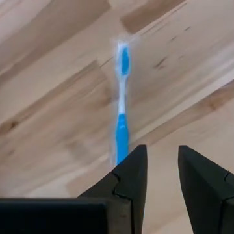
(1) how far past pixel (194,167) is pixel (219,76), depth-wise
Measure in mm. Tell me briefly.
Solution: By about 121 mm.
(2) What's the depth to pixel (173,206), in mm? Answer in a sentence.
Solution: It's about 206 mm away.
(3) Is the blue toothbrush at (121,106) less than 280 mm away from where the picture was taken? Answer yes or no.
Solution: Yes
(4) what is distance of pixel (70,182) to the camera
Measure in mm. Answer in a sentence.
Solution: I'd estimate 219 mm.
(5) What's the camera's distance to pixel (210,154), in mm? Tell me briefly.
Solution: Around 199 mm.
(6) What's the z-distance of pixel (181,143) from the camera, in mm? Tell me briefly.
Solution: 202 mm or so.
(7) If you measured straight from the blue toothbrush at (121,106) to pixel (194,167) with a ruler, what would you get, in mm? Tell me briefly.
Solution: About 139 mm, straight-line.
